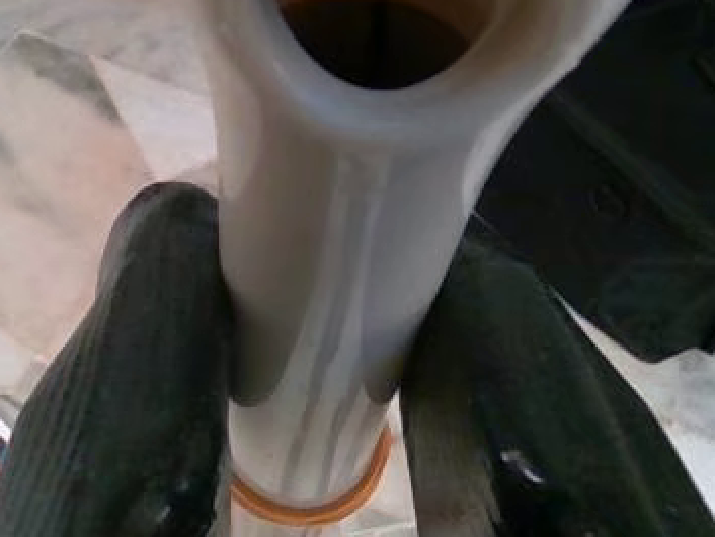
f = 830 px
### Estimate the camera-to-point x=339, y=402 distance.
3.5 in

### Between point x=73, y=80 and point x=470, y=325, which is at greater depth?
point x=73, y=80

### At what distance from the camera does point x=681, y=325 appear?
40.3 in

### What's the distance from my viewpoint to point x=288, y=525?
4.8 in

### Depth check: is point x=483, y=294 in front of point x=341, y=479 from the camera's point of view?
yes

